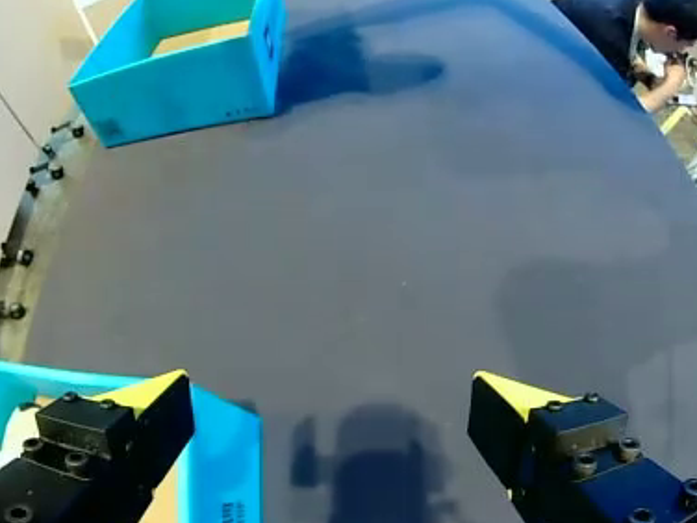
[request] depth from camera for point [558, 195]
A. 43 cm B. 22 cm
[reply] A
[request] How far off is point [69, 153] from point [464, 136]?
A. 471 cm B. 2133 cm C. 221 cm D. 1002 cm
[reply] C
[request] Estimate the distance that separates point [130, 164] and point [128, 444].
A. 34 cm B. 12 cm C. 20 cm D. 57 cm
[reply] D
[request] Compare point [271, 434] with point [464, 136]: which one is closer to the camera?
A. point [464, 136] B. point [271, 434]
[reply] B
